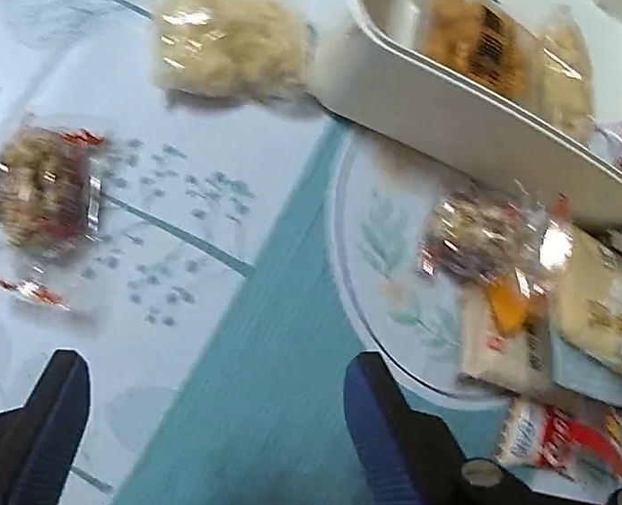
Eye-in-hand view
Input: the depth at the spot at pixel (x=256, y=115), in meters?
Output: about 0.293 meters
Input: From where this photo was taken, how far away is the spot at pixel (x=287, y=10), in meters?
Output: about 0.275 meters
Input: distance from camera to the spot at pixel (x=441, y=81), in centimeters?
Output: about 24.0 centimeters
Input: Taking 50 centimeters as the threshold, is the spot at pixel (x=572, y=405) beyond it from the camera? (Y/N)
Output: N
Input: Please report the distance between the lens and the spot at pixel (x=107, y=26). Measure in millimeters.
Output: about 272 millimeters
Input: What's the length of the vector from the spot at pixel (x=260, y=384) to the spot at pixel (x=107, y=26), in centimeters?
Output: about 21.0 centimeters
